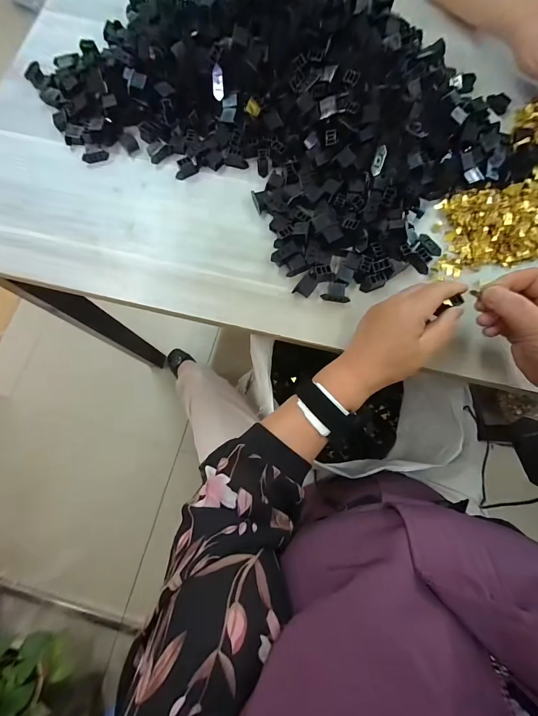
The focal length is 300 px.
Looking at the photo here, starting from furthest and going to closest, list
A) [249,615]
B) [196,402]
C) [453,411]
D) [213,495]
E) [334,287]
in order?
[196,402], [453,411], [334,287], [213,495], [249,615]

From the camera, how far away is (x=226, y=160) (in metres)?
0.388

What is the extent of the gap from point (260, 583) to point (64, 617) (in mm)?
1053

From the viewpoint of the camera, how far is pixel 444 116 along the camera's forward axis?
1.206 ft

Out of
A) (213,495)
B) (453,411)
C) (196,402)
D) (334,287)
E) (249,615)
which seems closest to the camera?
(249,615)

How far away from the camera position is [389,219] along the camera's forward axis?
1.127ft

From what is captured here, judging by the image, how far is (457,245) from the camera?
364 millimetres

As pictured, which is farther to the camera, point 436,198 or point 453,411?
point 453,411

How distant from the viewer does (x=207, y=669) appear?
0.154m

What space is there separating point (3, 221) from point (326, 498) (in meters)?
0.500

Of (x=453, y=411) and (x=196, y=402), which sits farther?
(x=196, y=402)

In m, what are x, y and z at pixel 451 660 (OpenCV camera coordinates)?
(0.095, 0.158, 0.159)

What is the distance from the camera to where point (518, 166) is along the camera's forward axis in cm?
36.4

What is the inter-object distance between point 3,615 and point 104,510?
42.3 centimetres

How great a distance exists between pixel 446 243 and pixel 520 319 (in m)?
0.151

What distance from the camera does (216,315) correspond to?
35.1 cm

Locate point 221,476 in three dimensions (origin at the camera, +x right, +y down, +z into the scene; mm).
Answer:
(-43, 108, 279)

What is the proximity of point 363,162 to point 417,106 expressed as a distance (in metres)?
0.090

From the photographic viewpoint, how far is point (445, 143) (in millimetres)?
371

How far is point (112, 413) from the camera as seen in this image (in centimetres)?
87.4

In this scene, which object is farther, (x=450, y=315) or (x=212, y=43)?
(x=212, y=43)

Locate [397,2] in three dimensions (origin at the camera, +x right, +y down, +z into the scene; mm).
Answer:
(200, -554, 474)

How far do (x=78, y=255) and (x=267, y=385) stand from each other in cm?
28.2
